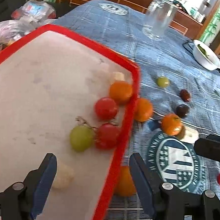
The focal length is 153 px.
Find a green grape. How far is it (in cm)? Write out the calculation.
Position in the image: (81, 138)
Edges: (82, 125), (82, 151)
Size in the image = 151 − 125 = 26 px
Actual size ≈ 2.9 cm
Depth = focal length × actual size / size in the image = 153 × 2.9 / 26 = 17.1 cm
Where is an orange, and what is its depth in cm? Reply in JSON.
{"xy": [125, 181], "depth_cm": 14.8}
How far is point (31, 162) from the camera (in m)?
0.146
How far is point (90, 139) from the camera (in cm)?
16.5
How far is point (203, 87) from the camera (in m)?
0.363
